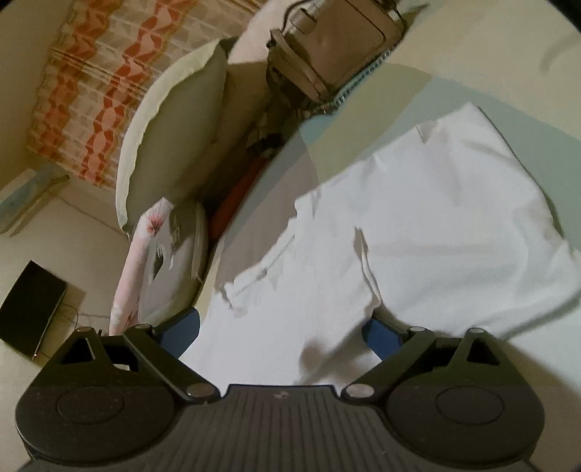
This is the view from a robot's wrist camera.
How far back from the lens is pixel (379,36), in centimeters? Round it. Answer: 28 centimeters
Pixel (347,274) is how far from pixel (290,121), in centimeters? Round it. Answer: 42 centimeters
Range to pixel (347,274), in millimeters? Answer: 181 millimeters
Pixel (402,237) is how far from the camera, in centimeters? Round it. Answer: 15 centimeters
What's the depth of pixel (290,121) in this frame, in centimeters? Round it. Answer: 50 centimeters
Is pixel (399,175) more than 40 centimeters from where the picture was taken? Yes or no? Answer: no
